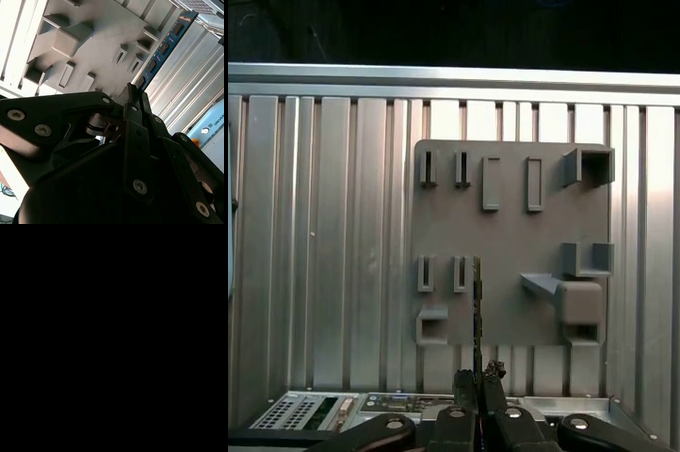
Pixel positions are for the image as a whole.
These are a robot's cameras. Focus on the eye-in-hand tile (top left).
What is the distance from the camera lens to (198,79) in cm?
39.2

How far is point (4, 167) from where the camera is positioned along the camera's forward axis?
7.8 cm

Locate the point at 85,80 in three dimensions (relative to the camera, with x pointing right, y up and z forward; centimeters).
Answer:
(-5.6, 6.6, 39.4)

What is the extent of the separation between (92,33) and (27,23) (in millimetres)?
125

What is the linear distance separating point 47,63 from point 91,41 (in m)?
0.105

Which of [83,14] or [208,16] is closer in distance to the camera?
[208,16]

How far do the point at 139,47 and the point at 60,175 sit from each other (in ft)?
0.992

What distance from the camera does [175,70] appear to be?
38.5 cm

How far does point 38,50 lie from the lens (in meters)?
0.376

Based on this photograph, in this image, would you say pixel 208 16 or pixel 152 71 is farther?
pixel 208 16

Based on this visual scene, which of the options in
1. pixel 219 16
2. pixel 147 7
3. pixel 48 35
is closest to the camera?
pixel 219 16

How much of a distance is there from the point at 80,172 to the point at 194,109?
1.373ft

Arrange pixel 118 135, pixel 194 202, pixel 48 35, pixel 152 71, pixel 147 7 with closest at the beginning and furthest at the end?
pixel 194 202, pixel 118 135, pixel 152 71, pixel 147 7, pixel 48 35

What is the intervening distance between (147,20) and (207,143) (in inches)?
12.52

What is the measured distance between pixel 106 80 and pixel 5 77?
0.226m

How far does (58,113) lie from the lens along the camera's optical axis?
0.293 ft

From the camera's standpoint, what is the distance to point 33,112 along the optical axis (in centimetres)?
8.3

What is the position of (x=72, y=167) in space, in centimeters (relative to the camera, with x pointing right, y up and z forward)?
(-1.5, -2.1, 7.0)

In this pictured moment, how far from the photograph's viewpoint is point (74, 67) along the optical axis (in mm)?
390

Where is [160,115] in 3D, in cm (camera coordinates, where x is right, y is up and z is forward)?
(11.9, -0.9, 44.6)

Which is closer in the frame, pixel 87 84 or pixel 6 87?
pixel 87 84

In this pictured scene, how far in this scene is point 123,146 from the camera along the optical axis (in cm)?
9.1

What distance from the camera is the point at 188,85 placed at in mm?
401
